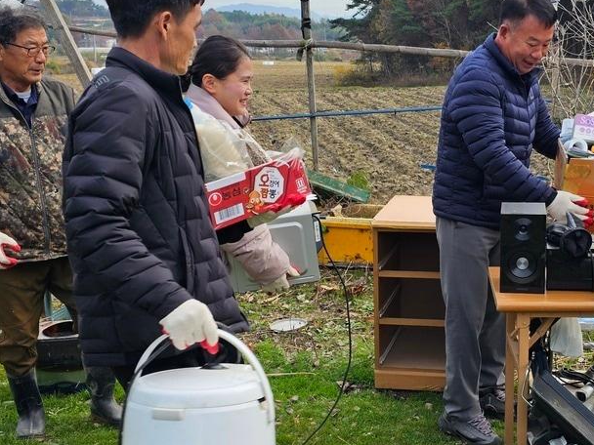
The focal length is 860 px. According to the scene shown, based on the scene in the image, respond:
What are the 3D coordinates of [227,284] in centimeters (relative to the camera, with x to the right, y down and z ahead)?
(-18, 16, 230)

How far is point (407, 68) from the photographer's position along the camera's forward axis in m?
26.6

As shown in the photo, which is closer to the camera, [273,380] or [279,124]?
[273,380]

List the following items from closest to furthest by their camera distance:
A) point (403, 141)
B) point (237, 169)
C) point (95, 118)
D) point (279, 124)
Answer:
point (95, 118)
point (237, 169)
point (403, 141)
point (279, 124)

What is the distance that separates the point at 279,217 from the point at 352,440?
4.34ft

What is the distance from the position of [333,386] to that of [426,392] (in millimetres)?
491

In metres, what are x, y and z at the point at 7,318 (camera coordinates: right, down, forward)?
(-1.22, 0.42, 3.93)

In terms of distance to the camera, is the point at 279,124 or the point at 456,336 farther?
the point at 279,124

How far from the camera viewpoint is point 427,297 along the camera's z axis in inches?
189

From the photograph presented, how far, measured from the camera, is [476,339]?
3636 mm

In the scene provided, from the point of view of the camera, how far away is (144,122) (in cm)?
205

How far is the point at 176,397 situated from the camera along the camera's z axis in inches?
75.9

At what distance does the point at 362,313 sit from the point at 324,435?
1842 millimetres

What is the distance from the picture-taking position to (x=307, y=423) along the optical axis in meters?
4.09

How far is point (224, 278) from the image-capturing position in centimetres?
230

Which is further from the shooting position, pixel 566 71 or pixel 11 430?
pixel 566 71

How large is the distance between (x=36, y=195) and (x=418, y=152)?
34.0 feet

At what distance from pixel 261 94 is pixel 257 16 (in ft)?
54.6

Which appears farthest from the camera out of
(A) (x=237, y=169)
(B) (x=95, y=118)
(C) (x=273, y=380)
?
(C) (x=273, y=380)

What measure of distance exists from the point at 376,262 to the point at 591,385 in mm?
1273

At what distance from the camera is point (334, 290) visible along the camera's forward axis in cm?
616

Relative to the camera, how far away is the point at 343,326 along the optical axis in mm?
5515

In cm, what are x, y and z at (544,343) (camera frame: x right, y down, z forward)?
(98, 48, 329)
